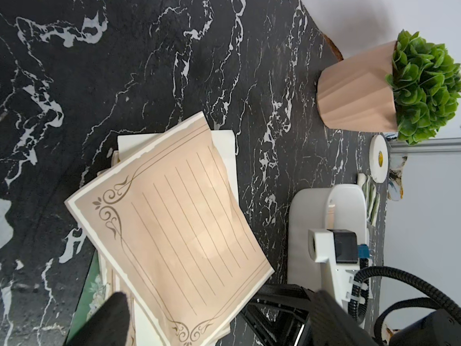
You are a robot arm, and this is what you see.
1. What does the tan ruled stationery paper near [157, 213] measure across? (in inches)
4.6 inches
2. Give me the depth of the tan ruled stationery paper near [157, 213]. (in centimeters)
21.5 centimeters
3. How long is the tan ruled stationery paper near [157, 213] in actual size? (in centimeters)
17.5 centimeters
